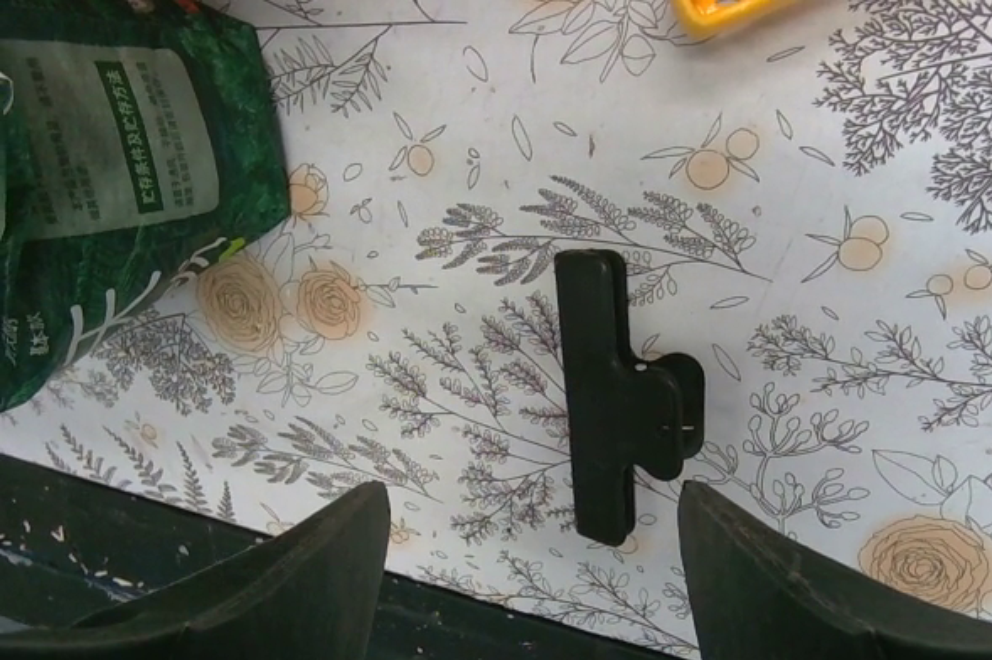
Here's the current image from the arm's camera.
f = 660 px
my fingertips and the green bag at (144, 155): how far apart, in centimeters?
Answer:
14.5
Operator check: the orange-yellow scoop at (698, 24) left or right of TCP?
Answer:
right
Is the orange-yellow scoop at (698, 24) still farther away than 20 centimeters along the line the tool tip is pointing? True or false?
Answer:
false
